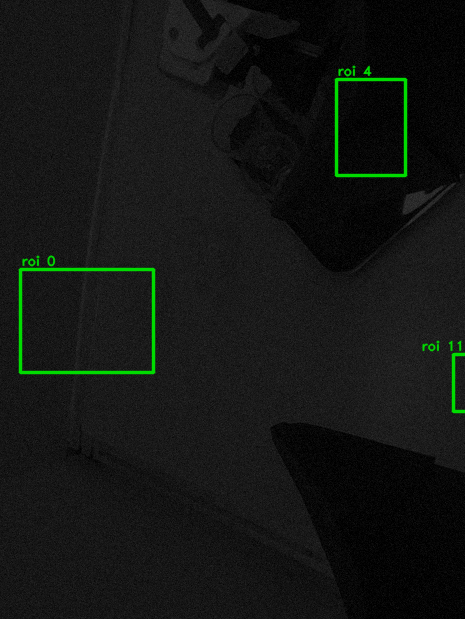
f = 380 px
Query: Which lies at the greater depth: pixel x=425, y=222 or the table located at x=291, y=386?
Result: the table located at x=291, y=386
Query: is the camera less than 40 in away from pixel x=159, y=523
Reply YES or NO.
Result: YES
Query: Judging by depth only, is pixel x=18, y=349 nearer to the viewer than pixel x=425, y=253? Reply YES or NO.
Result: NO
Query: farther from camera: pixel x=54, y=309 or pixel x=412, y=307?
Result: pixel x=54, y=309
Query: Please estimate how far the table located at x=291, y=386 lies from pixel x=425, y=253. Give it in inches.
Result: about 7.7 in
